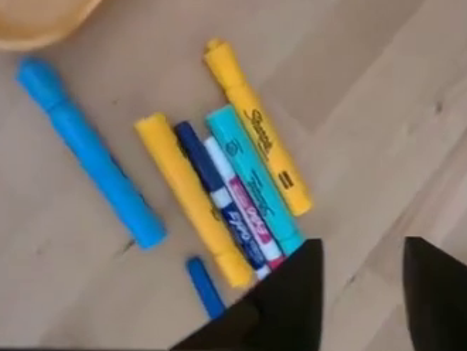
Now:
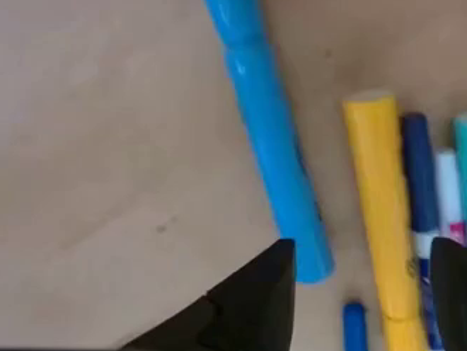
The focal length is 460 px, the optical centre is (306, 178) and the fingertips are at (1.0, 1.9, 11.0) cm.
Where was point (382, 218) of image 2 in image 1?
[186, 190]
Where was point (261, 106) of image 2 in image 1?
[81, 140]
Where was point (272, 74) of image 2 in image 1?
[82, 120]
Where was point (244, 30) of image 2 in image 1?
[56, 98]
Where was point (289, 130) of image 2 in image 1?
[106, 151]
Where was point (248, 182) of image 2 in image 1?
[91, 198]
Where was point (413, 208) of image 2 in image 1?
[202, 178]
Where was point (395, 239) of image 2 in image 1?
[199, 200]
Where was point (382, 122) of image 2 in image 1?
[160, 129]
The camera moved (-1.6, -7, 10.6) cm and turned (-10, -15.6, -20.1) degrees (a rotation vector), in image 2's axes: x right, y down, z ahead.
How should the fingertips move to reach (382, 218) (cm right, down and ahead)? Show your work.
Same point in image 1: (186, 190)
Lens distortion: small
With the camera's turn undone = (186, 190) rotated by (10, 15.6, 20.1) degrees = (328, 91)
Shift in y = 91 - 218 = -127 px
Pixels from centre = 91 - 178 = -87 px
Depth = (focal length × move down - pixels from centre × move ahead) / shift = (460 × (-7) - (-87) × 10.6) / (-127) = (-3220 - (-922.2)) / (-127) = -2297.8 / (-127) = 18.1 cm
Right of the camera = (x - centre x) × depth / focal length = (382 - 306) × 18.1 / 460 = 3.0 cm
Down from the camera = (y - centre y) × depth / focal length = (218 - 178) × 18.1 / 460 = 1.6 cm
From the fingertips = (right, down, depth) - fingertips = (3.0, 1.6, 18.1) - (1.0, 1.9, 11.0) = (2.0, -0.3, 7.1) cm
Between the fingers? no
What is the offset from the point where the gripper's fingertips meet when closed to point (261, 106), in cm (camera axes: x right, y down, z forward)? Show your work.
Same point in image 1: (81, 140)
Lens distortion: small
With the camera's turn undone = (81, 140) rotated by (10, 15.6, 20.1) degrees = (251, 13)
Shift in y = 13 - 106 = -93 px
Pixels from centre = 13 - 178 = -165 px
Depth = (focal length × move down - pixels from centre × move ahead) / shift = (460 × (-7) - (-165) × 10.6) / (-93) = (-3220 - (-1749)) / (-93) = -1471 / (-93) = 15.8 cm
Right of the camera = (x - centre x) × depth / focal length = (261 - 306) × 15.8 / 460 = -1.5 cm
Down from the camera = (y - centre y) × depth / focal length = (106 - 178) × 15.8 / 460 = -2.5 cm
From the fingertips = (right, down, depth) - fingertips = (-1.5, -2.5, 15.8) - (1.0, 1.9, 11.0) = (-2.5, -4.4, 4.8) cm
Between the fingers? no
